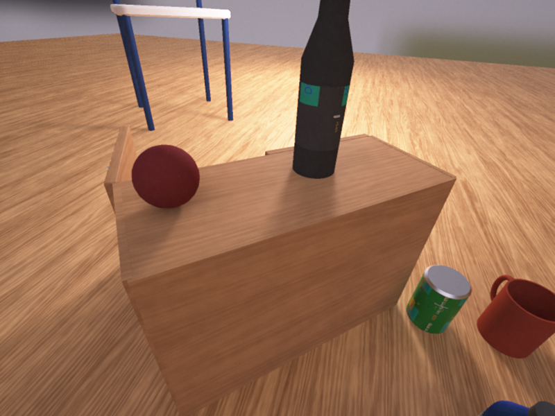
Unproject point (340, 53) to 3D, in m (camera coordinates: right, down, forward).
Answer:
(0.066, -0.162, 0.289)

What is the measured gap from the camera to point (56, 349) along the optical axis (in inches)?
18.13

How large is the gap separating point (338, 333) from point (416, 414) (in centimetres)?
15.2

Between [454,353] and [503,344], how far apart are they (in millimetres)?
84

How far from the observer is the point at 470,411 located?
0.412 m

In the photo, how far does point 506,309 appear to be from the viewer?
1.511 feet

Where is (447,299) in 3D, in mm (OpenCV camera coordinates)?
(276, 148, 452)

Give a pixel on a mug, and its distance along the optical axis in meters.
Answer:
(514, 321), 0.451 meters

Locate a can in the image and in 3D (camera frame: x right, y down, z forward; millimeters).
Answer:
(438, 298), at (266, 150, 461)

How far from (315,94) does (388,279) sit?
0.329 metres

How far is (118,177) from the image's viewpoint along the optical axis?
1.187ft

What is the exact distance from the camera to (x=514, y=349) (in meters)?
0.470

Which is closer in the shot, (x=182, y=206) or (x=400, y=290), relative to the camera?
(x=182, y=206)

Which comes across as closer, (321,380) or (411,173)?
(411,173)

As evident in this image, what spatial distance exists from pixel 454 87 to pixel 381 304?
2.503 metres

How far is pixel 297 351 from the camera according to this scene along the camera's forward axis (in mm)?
450

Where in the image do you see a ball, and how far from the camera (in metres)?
[165,176], 0.262 metres

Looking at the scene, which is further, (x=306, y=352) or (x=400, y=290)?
(x=400, y=290)

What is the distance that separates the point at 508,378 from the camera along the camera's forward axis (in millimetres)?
453

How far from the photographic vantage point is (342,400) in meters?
0.417
